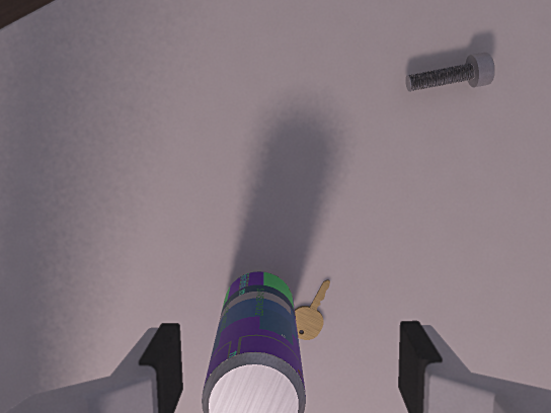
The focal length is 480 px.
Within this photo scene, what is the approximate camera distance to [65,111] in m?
0.35

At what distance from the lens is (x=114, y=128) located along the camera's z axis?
13.82 inches

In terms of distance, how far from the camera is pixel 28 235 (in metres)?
0.36

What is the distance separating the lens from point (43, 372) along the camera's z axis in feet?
1.27

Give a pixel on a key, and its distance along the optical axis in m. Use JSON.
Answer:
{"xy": [311, 315], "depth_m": 0.377}

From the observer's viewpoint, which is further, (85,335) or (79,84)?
(85,335)

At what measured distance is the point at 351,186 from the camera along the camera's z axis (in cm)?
36.2

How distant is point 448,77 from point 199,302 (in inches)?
9.71

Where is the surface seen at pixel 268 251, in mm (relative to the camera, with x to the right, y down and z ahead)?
(-5, 34, 370)

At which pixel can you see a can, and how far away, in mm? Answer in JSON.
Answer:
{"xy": [255, 361], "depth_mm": 243}

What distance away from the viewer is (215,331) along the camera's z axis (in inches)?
15.04

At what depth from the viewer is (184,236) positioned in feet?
1.21

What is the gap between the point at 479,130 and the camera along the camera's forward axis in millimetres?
355

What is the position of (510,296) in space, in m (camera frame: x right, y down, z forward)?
(0.186, 0.071, 0.380)

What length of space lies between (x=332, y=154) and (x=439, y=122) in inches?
3.22

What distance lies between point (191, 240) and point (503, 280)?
0.24m

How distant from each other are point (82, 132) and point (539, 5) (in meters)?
0.34

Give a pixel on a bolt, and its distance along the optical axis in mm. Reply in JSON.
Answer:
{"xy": [468, 72], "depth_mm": 331}

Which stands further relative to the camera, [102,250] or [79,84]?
[102,250]
